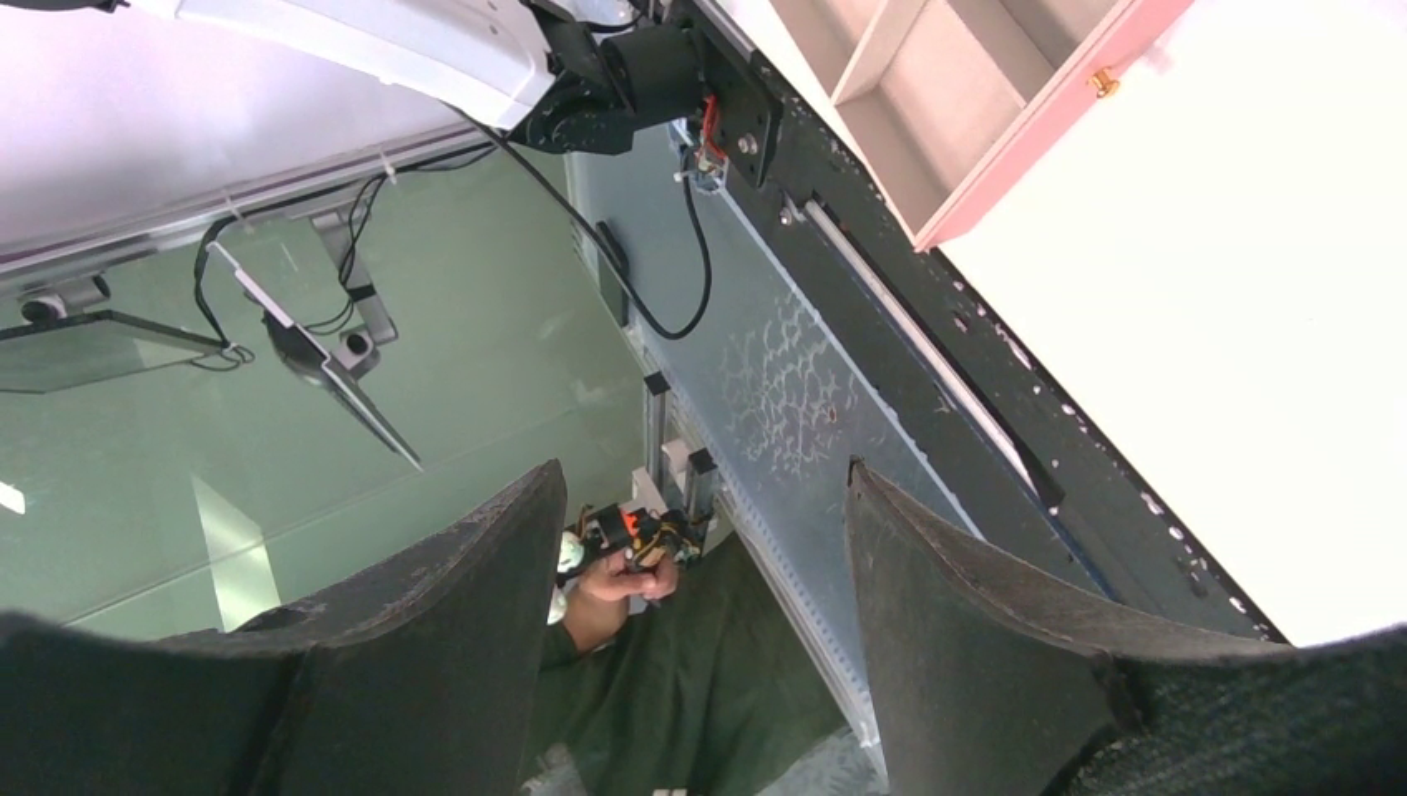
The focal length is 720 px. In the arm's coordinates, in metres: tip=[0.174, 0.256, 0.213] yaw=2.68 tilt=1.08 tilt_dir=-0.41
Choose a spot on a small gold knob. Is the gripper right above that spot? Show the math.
Small gold knob: pixel (1105, 83)
Where the gripper would land: (1318, 190)
Gap right in the image ≈ -0.068 m
Gap up in the image ≈ 0.004 m
Image right, in the arm's axes = (cos(yaw), sin(yaw)) = (cos(2.68), sin(2.68)) = (-0.895, 0.445)
Image up, in the arm's axes = (-sin(yaw), cos(yaw)) = (-0.445, -0.895)
Move = gap right * image right + gap up * image up = -0.068 * (-0.895, 0.445) + 0.004 * (-0.445, -0.895) = (0.059, -0.034) m
New position = tip + move = (0.174, 0.256) + (0.059, -0.034) = (0.233, 0.222) m
Distance to move = sqrt(0.059^2 + (-0.034)^2) = 0.068 m
Lined up (within 0.02 m)? 0.068 >= 0.02, so no
